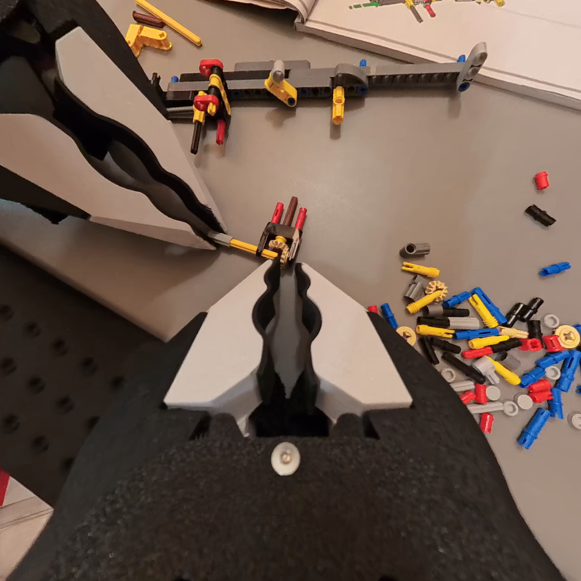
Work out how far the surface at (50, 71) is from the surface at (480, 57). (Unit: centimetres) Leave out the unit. 22.4
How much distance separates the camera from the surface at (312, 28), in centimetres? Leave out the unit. 17.9
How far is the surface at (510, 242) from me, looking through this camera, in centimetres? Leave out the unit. 15.2
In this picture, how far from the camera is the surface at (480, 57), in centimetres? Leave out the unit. 14.3
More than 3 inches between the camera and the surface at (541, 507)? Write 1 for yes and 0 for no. 1
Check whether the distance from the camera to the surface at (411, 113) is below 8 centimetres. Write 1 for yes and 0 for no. 0
